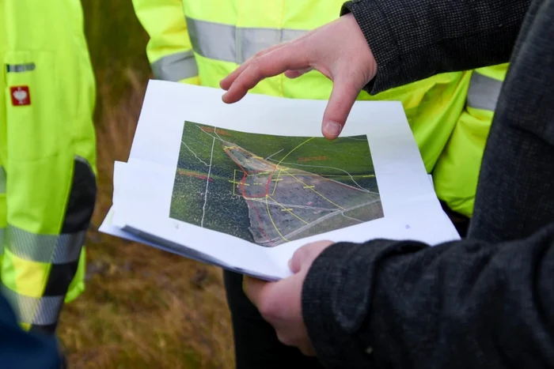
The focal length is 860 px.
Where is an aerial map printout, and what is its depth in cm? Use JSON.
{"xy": [268, 178], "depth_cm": 80.6}
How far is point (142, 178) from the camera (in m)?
0.756
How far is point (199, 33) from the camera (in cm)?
98.1
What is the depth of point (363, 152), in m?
0.860
